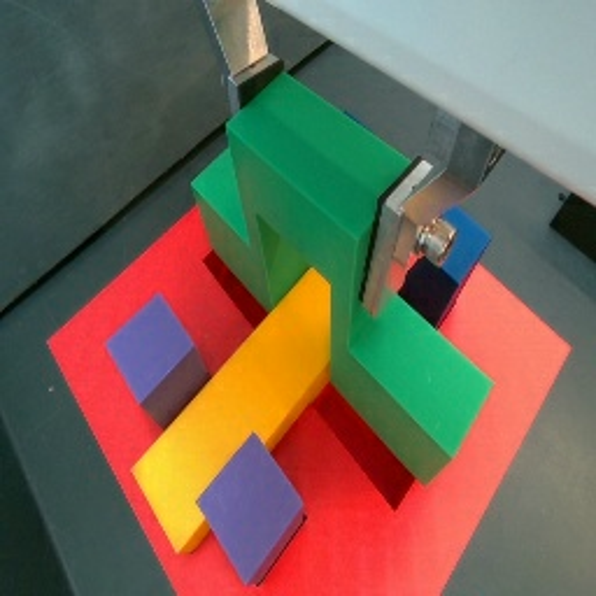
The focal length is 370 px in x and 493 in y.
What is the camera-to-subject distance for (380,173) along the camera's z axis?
0.117 meters

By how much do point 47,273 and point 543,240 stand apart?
43.1 cm

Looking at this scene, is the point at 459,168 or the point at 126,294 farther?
the point at 126,294

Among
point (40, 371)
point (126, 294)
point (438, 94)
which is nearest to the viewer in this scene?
point (438, 94)

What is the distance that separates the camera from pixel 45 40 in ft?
0.934

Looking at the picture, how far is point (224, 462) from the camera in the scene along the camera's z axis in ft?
0.560

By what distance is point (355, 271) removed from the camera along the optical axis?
0.389ft

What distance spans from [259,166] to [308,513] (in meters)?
0.133

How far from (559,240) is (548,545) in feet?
0.630

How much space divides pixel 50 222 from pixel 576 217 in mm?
437

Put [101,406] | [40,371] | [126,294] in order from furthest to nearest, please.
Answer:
1. [40,371]
2. [126,294]
3. [101,406]

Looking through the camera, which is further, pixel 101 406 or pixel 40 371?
pixel 40 371

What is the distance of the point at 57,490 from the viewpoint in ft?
0.805

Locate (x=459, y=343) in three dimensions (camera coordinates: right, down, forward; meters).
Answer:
(0.103, 0.020, 0.222)

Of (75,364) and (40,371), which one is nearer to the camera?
(75,364)

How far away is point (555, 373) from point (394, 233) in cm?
17.1

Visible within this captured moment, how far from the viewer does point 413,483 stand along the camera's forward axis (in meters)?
0.194

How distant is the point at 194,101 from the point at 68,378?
22.4 centimetres

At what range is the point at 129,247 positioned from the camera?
320mm

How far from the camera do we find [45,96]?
289 mm

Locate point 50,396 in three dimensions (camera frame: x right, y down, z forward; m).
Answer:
(-0.180, 0.054, 0.270)

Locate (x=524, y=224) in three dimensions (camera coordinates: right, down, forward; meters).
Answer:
(0.208, -0.051, 0.322)

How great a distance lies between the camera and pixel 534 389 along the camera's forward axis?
0.210 metres
